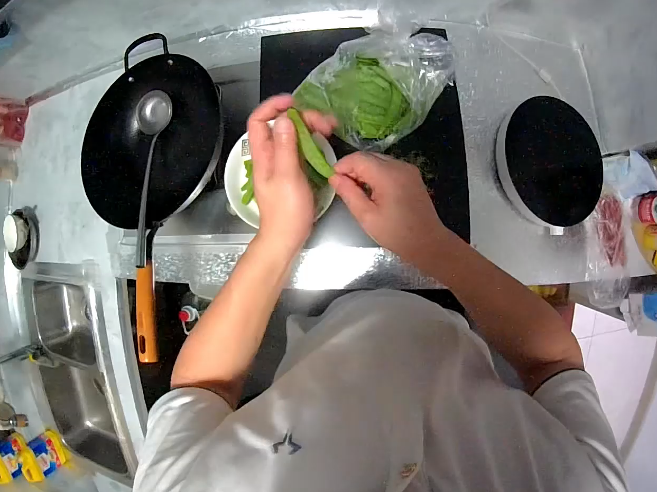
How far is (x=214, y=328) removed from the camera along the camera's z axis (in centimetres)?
32.7

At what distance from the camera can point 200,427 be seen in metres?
0.249

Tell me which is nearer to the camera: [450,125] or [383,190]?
[383,190]

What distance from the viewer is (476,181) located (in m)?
0.599

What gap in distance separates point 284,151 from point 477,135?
1.560 feet

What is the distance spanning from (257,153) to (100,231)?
0.622 m

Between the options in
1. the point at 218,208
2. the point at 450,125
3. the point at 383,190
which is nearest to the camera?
the point at 383,190

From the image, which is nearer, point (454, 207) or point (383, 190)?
point (383, 190)

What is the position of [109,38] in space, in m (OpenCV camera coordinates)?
(-0.512, -0.493, 0.519)

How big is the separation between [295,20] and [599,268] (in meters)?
0.875

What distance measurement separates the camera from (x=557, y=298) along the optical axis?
1223 mm

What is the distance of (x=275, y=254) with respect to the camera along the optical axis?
1.021 feet

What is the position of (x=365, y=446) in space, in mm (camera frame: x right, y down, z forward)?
(29, 144, 200)

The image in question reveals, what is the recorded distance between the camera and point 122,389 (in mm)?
685

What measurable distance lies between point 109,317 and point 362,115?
753mm

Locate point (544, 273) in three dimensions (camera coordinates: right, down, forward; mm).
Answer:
(468, 63, 588)

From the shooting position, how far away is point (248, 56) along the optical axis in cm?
61.9

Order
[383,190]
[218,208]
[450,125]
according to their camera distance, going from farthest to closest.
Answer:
[218,208], [450,125], [383,190]

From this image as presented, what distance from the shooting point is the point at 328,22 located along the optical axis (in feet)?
1.905

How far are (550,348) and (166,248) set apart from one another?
28.28 inches

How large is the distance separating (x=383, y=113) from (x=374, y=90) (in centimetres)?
4.1

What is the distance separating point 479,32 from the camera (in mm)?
551
